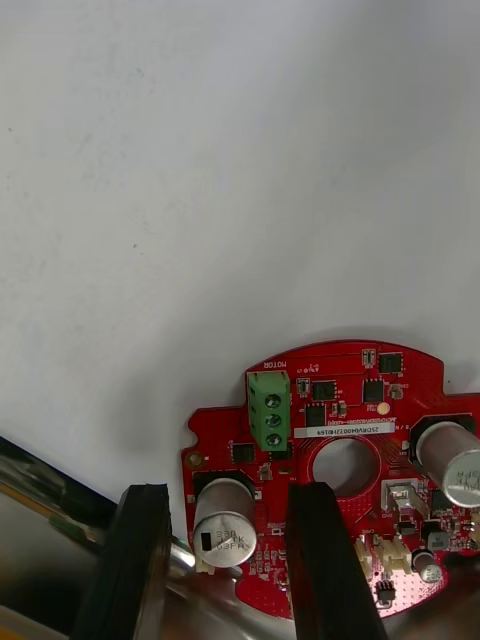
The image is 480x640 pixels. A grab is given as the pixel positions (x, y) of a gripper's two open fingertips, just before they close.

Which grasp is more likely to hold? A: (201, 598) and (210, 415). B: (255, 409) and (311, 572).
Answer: A

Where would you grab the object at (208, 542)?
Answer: [[152, 515], [293, 505]]

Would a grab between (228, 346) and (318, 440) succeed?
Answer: Yes

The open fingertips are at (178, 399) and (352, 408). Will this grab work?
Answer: Yes

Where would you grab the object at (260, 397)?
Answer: [[208, 404], [327, 404]]

